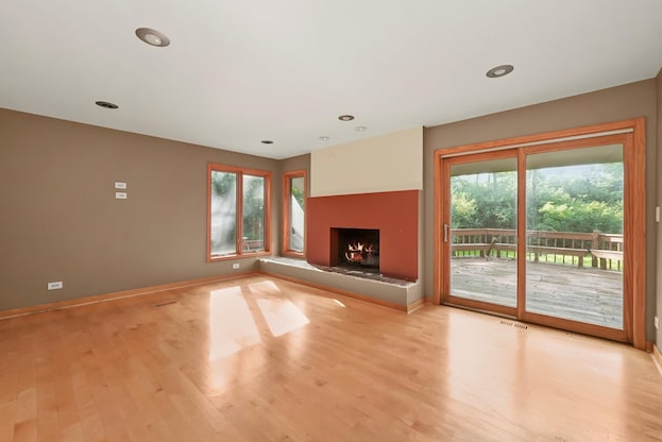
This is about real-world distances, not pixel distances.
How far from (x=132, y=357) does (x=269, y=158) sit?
4.61 m

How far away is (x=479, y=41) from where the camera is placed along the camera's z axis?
6.86 ft

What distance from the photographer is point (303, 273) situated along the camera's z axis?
506cm

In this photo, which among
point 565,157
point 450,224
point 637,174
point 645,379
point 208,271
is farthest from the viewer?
point 208,271

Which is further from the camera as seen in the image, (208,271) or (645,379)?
(208,271)

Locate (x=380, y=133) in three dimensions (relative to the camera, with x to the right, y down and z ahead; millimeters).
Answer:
(780, -1375, 4420)

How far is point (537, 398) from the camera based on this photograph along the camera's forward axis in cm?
195

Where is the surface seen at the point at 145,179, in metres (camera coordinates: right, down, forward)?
(-3.01, -0.68, 4.52)

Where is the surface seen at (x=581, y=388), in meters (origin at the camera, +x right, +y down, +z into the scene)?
(1.83, 1.22, 2.08)

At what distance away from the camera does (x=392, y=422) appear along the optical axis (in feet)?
5.62

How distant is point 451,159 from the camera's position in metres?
3.99

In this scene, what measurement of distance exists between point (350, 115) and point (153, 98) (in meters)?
2.29

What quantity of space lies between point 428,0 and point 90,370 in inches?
143

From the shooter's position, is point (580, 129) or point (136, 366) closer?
point (136, 366)

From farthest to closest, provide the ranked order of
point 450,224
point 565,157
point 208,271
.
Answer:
point 208,271 → point 450,224 → point 565,157

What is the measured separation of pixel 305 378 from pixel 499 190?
323cm

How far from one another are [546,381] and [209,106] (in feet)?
13.9

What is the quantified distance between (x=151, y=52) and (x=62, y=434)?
264 cm

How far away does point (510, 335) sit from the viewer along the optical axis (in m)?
3.00

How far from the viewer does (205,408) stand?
5.96 feet

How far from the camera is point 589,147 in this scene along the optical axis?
3030 millimetres

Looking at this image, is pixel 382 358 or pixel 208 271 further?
pixel 208 271

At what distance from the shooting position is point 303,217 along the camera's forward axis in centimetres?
612
